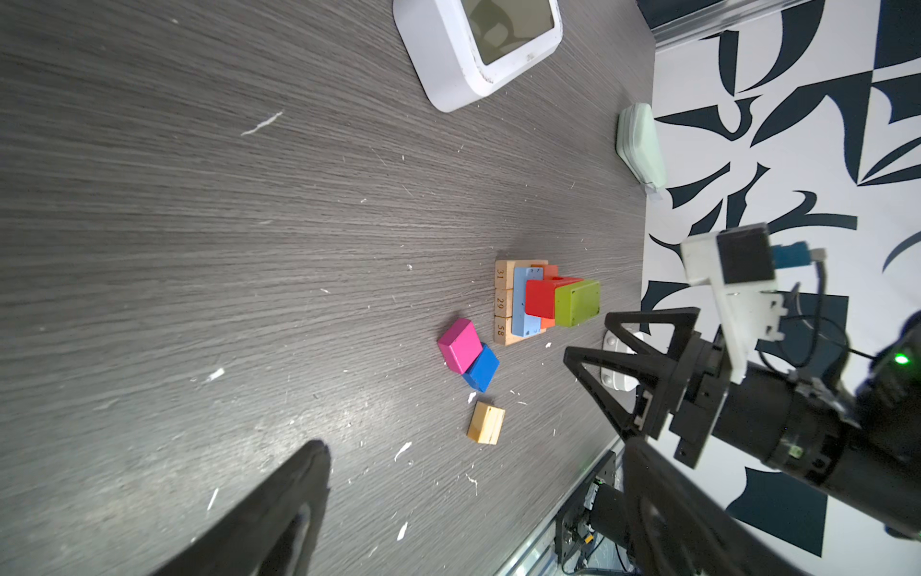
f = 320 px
With respect to the fingers, the red block seen at x=538, y=289 is located on the right.
The gap from the gripper tips to the lime green block seen at x=577, y=303 is around two hundred three millimetres.
With respect to the gripper tips, the lateral displacement of the dark blue block seen at x=484, y=366 is fifteen millimetres to the right.
The distance from the camera to the red block seen at x=538, y=289 comes out to two hundred eighty-eight millimetres.
